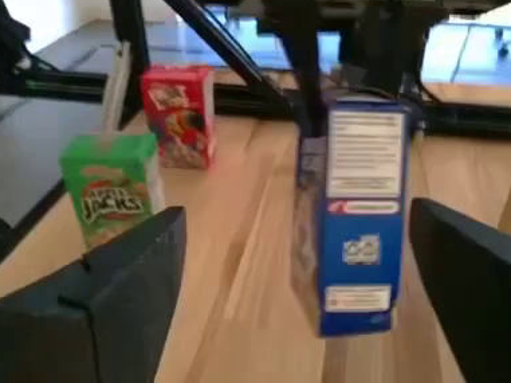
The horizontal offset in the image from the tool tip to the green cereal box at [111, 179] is 13.7 centimeters to the left.
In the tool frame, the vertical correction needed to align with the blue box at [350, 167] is 3.0 centimeters down.
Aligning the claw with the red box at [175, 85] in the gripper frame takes 10.6 centimeters to the left and 5.8 centimeters down.
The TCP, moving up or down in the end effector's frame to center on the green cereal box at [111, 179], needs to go 10.6 centimeters down.
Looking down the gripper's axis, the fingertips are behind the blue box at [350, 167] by 9.9 centimeters.
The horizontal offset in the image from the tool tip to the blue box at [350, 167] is 3.4 centimeters to the right.
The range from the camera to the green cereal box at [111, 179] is 37.3 centimeters.
